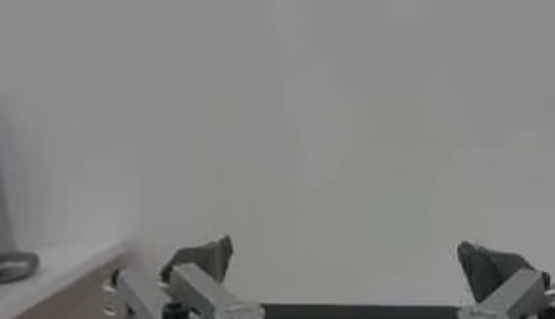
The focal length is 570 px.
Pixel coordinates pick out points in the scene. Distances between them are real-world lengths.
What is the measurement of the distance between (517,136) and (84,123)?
1.837 ft

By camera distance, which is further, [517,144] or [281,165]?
[281,165]

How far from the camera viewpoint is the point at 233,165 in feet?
2.44

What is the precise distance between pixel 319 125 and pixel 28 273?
37.3 centimetres

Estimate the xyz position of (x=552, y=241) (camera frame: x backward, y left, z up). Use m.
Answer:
(-0.657, -0.325, -0.098)

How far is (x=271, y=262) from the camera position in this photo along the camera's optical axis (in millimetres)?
752

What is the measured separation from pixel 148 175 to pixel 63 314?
0.785 ft

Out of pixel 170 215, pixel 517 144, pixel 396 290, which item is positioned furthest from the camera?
pixel 170 215

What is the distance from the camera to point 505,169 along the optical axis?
2.158 feet

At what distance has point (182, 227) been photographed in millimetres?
777

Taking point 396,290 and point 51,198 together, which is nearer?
point 396,290

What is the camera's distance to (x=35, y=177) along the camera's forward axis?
32.41 inches

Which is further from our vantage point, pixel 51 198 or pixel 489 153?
pixel 51 198

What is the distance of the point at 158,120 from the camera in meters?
0.76

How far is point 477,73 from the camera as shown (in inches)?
25.51

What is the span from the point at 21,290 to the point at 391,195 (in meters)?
0.42

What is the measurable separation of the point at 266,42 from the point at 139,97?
187mm

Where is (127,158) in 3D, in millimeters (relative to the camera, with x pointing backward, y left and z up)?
(-782, 198, 3)

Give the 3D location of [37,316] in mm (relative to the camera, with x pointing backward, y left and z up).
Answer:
(-847, 334, -217)

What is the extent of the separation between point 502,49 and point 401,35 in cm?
11.8

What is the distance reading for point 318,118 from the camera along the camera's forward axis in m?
0.71

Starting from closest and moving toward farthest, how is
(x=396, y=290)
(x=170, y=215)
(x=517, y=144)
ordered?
(x=517, y=144) → (x=396, y=290) → (x=170, y=215)

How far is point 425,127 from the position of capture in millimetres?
674
